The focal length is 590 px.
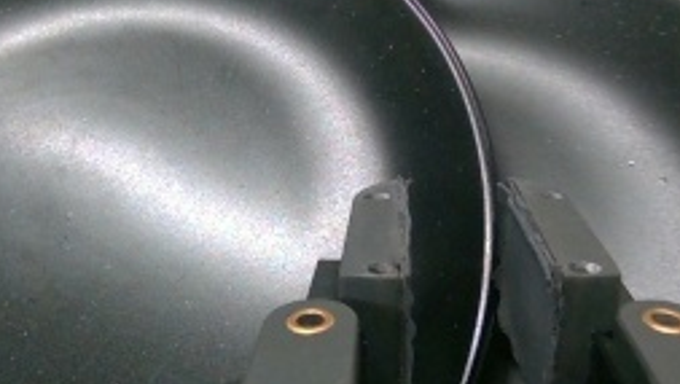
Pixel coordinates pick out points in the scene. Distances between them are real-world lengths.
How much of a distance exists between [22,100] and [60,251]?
0.197 feet

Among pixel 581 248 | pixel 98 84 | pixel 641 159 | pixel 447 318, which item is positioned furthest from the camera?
pixel 98 84

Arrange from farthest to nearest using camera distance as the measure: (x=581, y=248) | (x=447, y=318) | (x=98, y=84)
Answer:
(x=98, y=84) → (x=447, y=318) → (x=581, y=248)

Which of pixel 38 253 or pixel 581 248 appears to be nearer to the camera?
pixel 581 248

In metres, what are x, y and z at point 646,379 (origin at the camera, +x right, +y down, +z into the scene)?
(0.032, 0.020, 0.057)

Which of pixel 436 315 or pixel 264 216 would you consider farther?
pixel 264 216

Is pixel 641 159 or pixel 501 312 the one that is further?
pixel 641 159

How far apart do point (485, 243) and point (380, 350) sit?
0.031 metres

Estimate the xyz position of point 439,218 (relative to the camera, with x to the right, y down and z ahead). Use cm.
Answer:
(2.0, 0.5, 11.3)

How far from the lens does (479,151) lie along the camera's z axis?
10.7cm

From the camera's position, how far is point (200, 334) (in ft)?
0.443

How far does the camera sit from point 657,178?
0.128 meters

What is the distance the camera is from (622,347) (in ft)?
0.210

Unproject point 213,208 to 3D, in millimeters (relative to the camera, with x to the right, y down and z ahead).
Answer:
(-33, 4, 162)

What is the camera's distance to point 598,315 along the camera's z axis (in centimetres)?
6.9

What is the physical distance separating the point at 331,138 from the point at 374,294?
0.302 feet

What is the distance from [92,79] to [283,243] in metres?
0.095

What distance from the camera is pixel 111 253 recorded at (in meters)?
0.164

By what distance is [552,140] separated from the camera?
6.01 inches

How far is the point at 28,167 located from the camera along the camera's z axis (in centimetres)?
19.0

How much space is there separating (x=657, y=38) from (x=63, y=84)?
179mm

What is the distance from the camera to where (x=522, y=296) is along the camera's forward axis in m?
0.082

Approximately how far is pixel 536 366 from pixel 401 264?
24 millimetres
